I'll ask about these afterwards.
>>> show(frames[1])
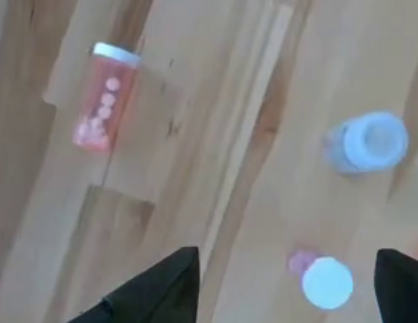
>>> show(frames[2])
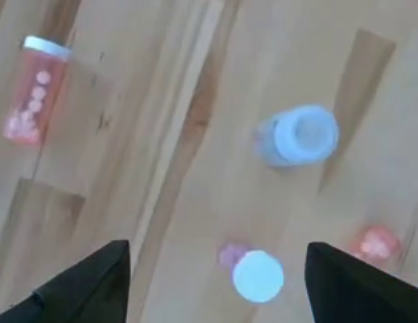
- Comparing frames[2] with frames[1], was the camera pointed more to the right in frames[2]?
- yes
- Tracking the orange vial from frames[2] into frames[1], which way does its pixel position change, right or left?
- right
